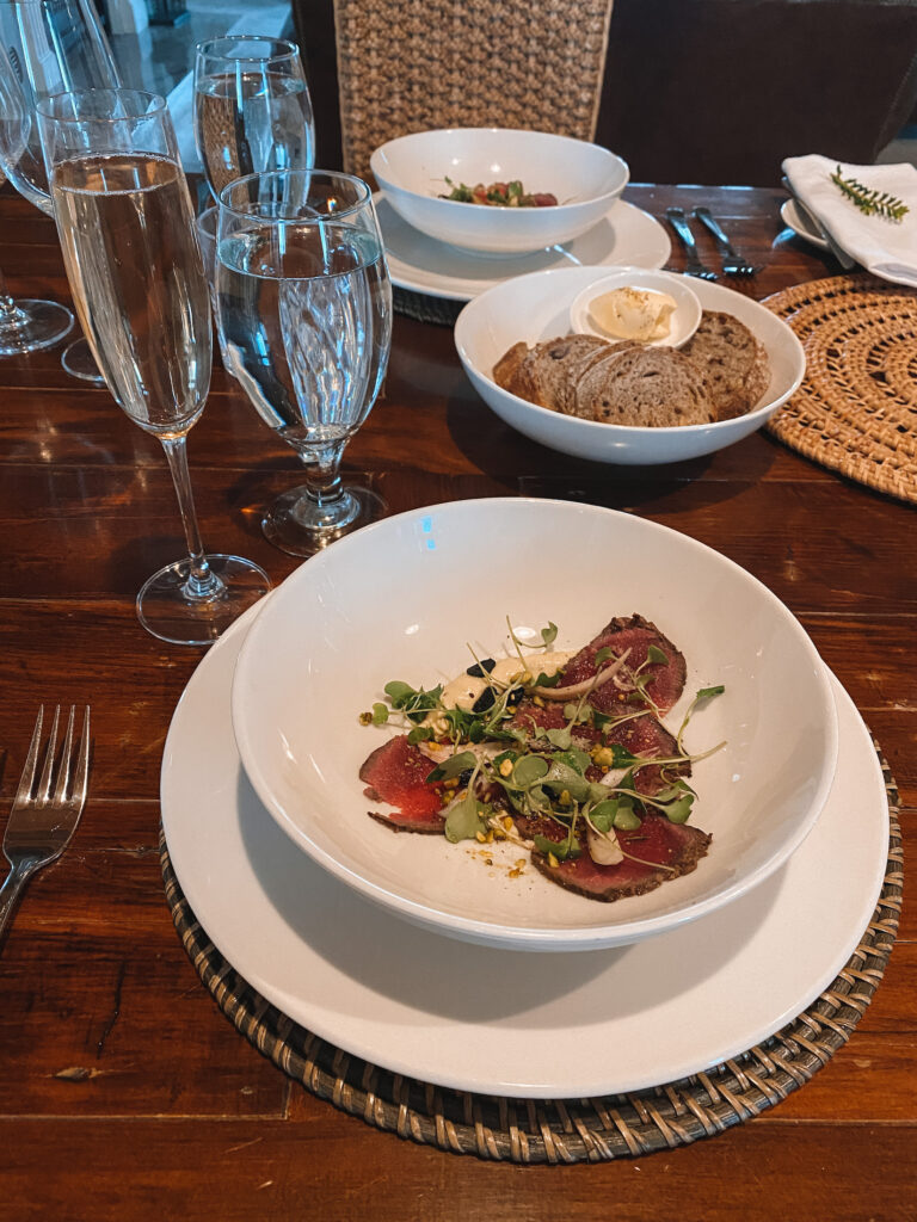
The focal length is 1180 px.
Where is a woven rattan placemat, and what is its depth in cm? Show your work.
Pixel: (562, 1119)
Edges: (263, 1053), (850, 1034)
Size in pixels = √((850 - 263)² + (1053 - 1034)²) = 587 px
Real size ≈ 20.2 cm
Depth = focal length × real size / size in pixels = 1180 × 20.2 / 587 = 40.6 cm
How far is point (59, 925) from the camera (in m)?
0.452
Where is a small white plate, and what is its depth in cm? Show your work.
Pixel: (509, 989)
Edges: (186, 898), (831, 980)
Size in pixels = √((831 - 186)² + (980 - 898)²) = 650 px
Real size ≈ 23.5 cm
Depth = focal length × real size / size in pixels = 1180 × 23.5 / 650 = 42.7 cm
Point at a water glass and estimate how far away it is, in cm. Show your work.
Pixel: (305, 332)
Edges: (294, 170), (322, 544)
Size in pixels = √((322 - 294)² + (544 - 170)²) = 375 px
Real size ≈ 18.7 cm
Depth = focal length × real size / size in pixels = 1180 × 18.7 / 375 = 58.8 cm
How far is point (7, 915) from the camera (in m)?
0.449
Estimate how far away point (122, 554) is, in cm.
63.5
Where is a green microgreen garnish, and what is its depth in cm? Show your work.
Pixel: (546, 755)
Edges: (359, 718), (693, 790)
Size in pixels = √((693 - 359)² + (790 - 718)²) = 342 px
Real size ≈ 13.7 cm
Depth = focal length × real size / size in pixels = 1180 × 13.7 / 342 = 47.3 cm
